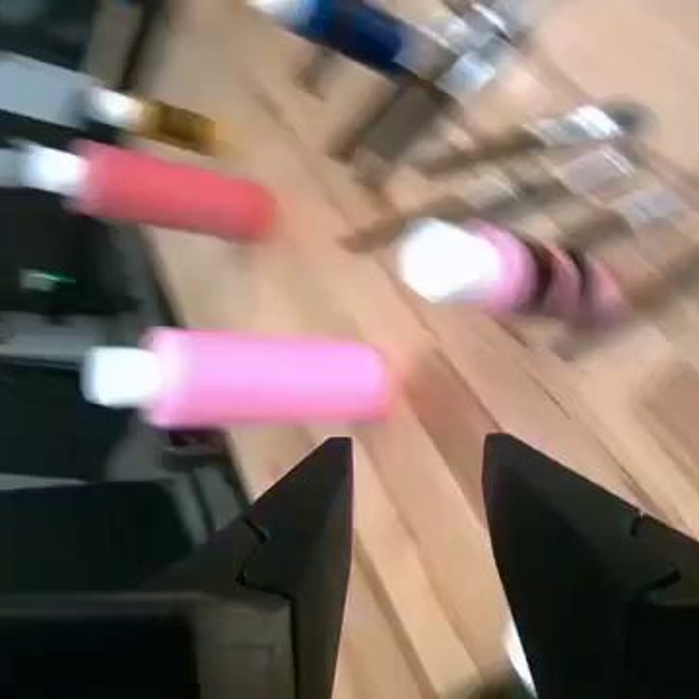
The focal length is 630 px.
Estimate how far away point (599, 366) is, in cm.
28.5
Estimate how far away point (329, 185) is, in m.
0.439
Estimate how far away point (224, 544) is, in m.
0.067
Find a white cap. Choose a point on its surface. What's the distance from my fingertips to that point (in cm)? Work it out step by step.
Where the fingertips would meet: pixel (429, 457), depth ~ 10.9 cm
White cap: pixel (119, 375), depth ~ 29.0 cm
Forward = object depth - fingertip depth = 29.0 - 10.9 = 18.1 cm
Right of the fingertips ~ -12.6 cm
Down from the fingertips ~ -0.7 cm
Total distance = sqrt(forward**2 + right**2 + down**2) = sqrt(18.1**2 + (-12.6)**2 + (-0.7)**2) = 22.1 cm
